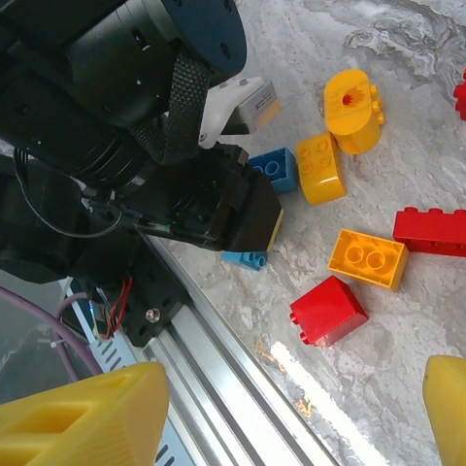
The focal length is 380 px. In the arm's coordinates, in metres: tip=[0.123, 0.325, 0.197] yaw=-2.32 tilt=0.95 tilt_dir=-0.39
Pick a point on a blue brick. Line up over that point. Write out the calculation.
Blue brick: pixel (277, 164)
Going straight down, the gripper lands at: (421, 392)
Error right in the picture ≈ -0.087 m
Error up in the picture ≈ 0.181 m
Picture right, in the arm's axes = (cos(yaw), sin(yaw)) = (cos(-2.32), sin(-2.32)) = (-0.681, -0.732)
Picture up, in the arm's axes = (-sin(yaw), cos(yaw)) = (0.732, -0.681)
Move = error right × picture right + error up × picture up = -0.087 × (-0.681, -0.732) + 0.181 × (0.732, -0.681) = (0.192, -0.060) m
Target = tip + move = (0.123, 0.325) + (0.192, -0.060) = (0.315, 0.265) m
Distance to move = √(0.192² + (-0.060)²) = 0.201 m
Lined up before the move (within 0.02 m)? 0.201 ≥ 0.02, so no
